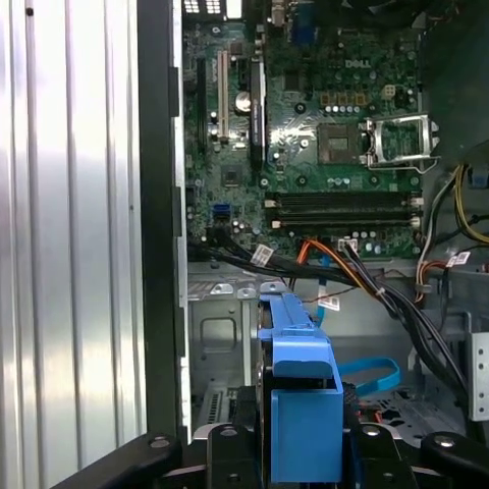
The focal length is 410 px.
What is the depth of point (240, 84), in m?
0.404
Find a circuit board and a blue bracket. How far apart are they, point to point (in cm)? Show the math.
Circuit board: pixel (342, 78), depth ≈ 41.5 cm
Blue bracket: pixel (306, 415), depth ≈ 11.9 cm
Difference across the image ≈ 23.4 cm
Depth difference = 41.5 − 11.9 = 29.6 cm
Total distance = √(difference across the image² + depth difference²) = √(23.4² + 29.6²) = 37.7 cm
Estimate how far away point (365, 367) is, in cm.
30.7
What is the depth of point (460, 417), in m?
0.357
